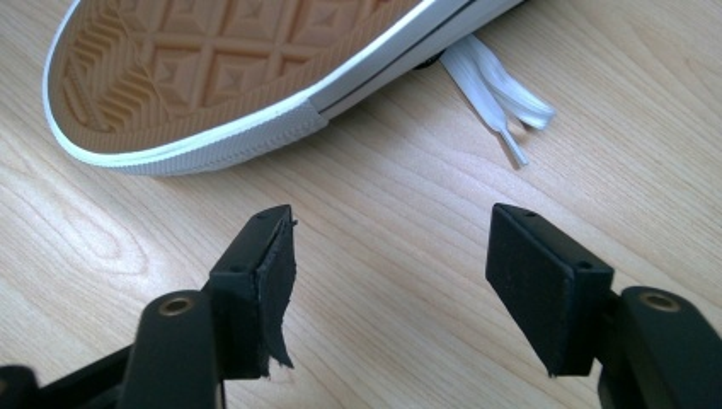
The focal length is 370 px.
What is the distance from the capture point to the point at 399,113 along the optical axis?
17.5cm

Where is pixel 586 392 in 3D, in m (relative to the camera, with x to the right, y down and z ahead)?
(0.093, 0.078, 0.151)

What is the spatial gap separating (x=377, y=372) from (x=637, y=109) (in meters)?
0.177

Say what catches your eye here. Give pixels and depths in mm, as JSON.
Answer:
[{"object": "tan sole", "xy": [230, 60], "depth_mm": 118}]

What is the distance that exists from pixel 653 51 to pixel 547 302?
7.39 inches

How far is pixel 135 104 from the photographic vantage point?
0.409 ft

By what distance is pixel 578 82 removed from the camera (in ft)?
0.602

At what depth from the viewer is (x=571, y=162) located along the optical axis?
17.4 centimetres

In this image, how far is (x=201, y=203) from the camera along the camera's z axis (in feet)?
0.530

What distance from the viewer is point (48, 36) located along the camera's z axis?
0.570ft

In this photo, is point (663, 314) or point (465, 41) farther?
point (465, 41)

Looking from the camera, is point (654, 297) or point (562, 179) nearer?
point (654, 297)

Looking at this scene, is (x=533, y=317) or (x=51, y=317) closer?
(x=533, y=317)

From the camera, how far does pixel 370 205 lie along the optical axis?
0.165m

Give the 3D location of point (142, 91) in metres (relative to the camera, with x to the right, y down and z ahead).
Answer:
(-0.073, -0.038, 0.124)

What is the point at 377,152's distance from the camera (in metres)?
0.170

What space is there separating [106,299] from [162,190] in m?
0.050
